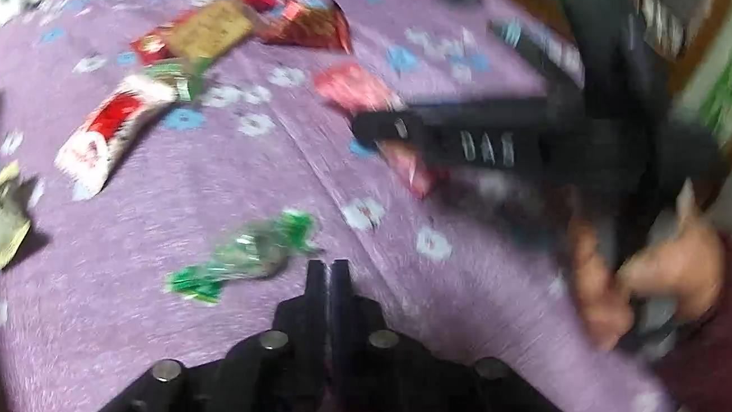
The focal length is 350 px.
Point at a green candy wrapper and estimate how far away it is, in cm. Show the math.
Position in the image: (248, 252)
Endpoints: (231, 236), (253, 279)
Size in pixels = sqrt((253 - 231)**2 + (279 - 236)**2) = 48 px
Real size ~ 2.1 cm
Distance from the camera = focal length * real size / size in pixels = 350 * 2.1 / 48 = 15.3 cm
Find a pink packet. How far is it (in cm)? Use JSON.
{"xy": [355, 87], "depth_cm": 19.9}
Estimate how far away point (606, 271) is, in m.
0.11
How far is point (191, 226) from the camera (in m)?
0.15
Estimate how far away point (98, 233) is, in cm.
13.7
